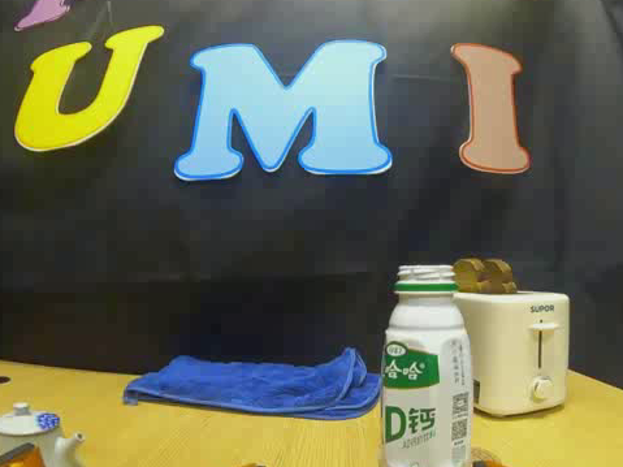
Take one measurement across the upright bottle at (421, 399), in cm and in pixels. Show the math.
Actual size: about 5.8 cm
Opposite edges: (380, 398), (472, 401)
Size in the image = sqrt((472 - 380)^2 + (401 - 398)^2) = 92 px
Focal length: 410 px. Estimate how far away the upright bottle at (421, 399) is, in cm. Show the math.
Distance from the camera = focal length * actual size / size in the image = 410 * 5.8 / 92 = 25.8 cm
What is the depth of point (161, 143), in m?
0.60
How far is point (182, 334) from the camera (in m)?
0.64
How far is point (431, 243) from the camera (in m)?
0.68
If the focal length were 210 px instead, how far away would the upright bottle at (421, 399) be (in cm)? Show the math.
Distance from the camera = focal length * actual size / size in the image = 210 * 5.8 / 92 = 13.2 cm
